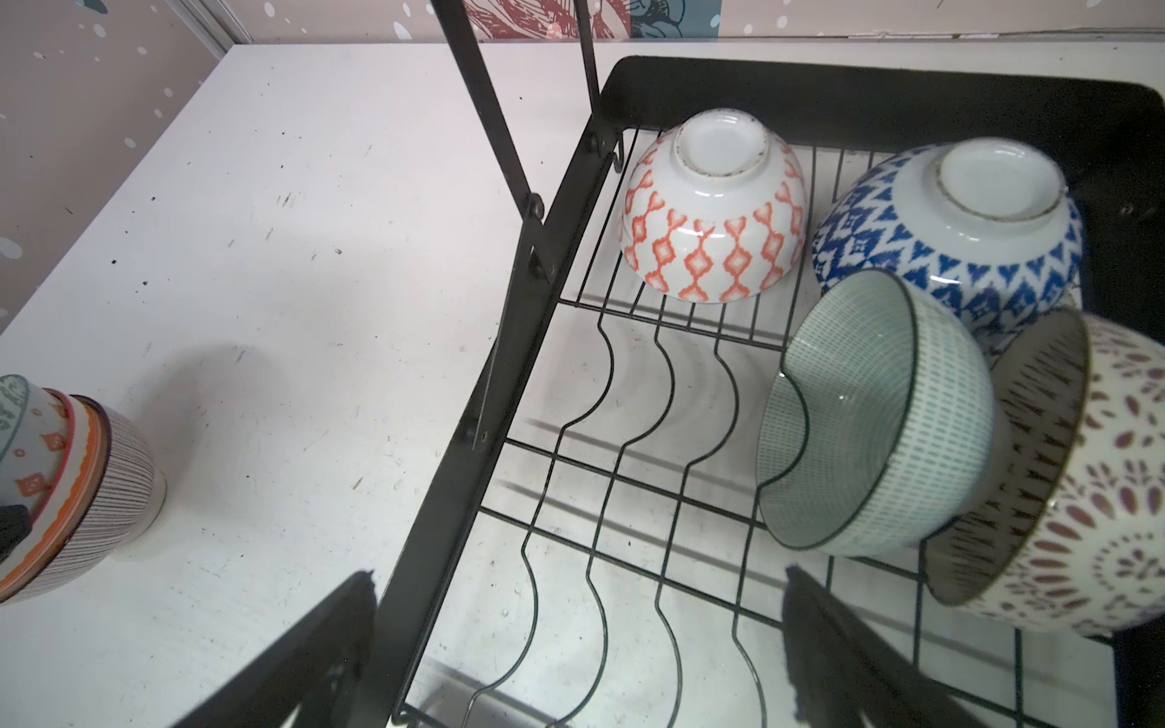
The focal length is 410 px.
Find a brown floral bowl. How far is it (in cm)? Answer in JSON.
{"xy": [1053, 557], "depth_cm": 11.5}
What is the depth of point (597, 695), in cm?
20.2
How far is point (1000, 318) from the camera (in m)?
0.186
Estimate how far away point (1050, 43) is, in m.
0.323
